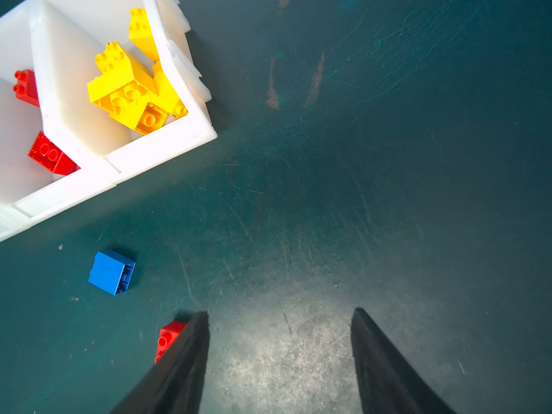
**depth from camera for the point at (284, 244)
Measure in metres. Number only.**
0.227

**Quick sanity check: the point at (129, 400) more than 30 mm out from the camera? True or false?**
true

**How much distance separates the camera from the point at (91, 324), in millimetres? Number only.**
265

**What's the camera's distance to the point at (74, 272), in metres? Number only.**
0.275

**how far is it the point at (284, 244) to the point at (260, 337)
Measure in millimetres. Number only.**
84

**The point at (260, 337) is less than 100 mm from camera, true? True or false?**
false

